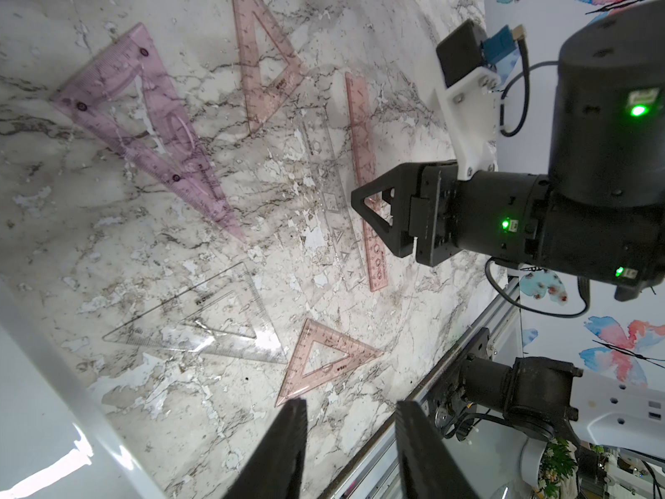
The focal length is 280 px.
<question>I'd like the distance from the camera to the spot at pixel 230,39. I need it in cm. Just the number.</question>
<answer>20.7</answer>
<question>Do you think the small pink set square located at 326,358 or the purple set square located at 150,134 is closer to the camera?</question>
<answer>purple set square</answer>
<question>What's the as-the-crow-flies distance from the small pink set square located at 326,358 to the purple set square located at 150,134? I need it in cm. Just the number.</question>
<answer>21.0</answer>
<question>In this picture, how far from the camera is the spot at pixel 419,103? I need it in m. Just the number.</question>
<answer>0.362</answer>
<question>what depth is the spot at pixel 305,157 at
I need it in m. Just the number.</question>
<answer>0.248</answer>
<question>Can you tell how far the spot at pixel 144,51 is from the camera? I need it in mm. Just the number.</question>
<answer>173</answer>
